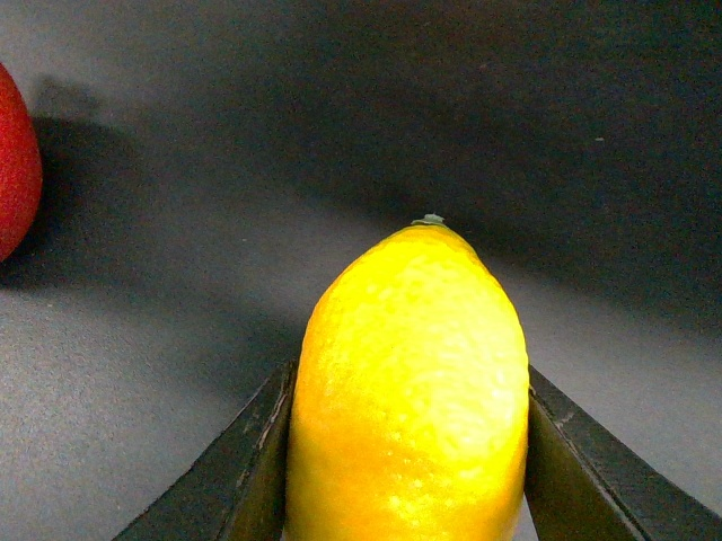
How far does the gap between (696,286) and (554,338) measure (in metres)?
0.06

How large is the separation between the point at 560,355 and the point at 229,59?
0.17 metres

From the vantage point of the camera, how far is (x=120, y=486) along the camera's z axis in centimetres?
14.5

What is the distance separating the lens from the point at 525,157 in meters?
0.17

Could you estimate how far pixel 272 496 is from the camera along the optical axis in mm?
75

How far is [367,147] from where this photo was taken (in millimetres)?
172

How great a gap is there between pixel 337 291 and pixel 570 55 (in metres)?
0.16

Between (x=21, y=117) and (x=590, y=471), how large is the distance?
0.547ft

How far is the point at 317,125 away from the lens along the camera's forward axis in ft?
0.57

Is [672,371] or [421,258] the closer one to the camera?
[421,258]

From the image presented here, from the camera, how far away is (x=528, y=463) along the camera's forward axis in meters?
0.08

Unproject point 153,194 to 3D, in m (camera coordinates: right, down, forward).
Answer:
(-0.076, -0.030, 0.164)

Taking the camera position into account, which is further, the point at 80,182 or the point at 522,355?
the point at 80,182

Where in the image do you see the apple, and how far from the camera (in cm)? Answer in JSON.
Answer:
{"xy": [12, 157], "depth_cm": 12.4}

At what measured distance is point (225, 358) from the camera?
15.2 cm

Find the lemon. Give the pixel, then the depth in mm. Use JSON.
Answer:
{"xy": [407, 383], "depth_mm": 72}

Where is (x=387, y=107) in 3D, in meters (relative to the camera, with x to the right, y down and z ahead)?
(0.010, -0.066, 0.175)

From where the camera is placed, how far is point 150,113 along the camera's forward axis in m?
0.17
